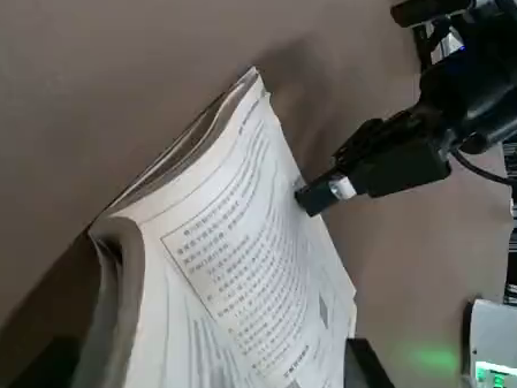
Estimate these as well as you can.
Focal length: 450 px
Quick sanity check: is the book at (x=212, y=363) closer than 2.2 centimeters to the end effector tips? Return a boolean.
false
